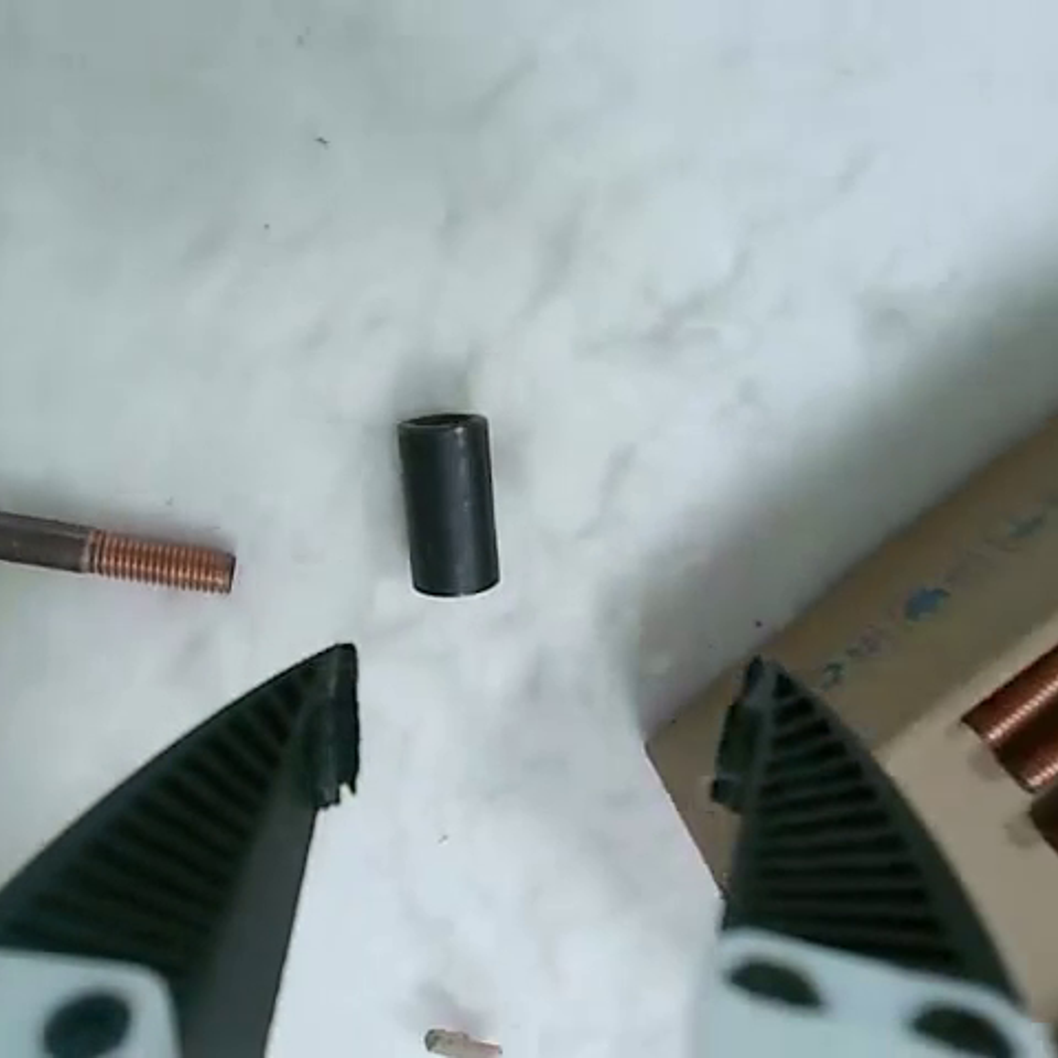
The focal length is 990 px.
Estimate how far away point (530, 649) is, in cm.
21.2
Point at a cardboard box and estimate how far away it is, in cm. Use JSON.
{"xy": [893, 640], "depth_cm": 18.5}
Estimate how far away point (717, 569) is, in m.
0.209
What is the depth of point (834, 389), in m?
0.199
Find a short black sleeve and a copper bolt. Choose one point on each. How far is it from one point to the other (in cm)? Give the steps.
Short black sleeve: pixel (446, 503), depth ≈ 18.9 cm
Copper bolt: pixel (34, 536), depth ≈ 19.4 cm
Difference across the image ≈ 8.1 cm
Depth difference = 19.4 - 18.9 = 0.5 cm
Distance = √(difference across the image² + depth difference²) = √(8.1² + 0.5²) = 8.1 cm
